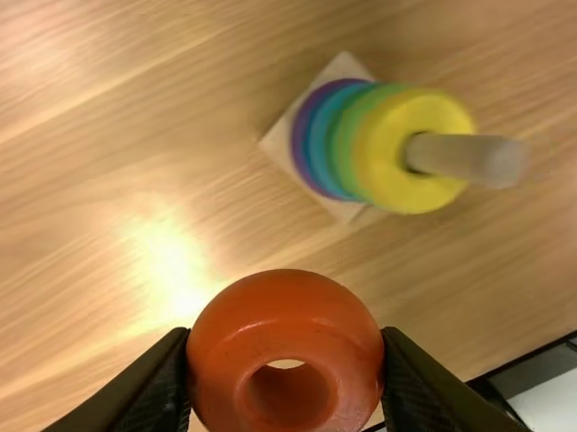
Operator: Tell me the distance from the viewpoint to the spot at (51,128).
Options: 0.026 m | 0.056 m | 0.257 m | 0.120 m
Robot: 0.257 m
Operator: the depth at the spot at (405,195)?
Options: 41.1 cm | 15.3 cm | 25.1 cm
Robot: 15.3 cm
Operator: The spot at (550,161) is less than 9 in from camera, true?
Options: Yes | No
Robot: No
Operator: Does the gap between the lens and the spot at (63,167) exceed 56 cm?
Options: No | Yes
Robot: No
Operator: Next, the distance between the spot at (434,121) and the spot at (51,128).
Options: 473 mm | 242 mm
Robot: 242 mm
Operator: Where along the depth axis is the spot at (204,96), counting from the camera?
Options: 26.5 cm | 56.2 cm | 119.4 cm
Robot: 26.5 cm
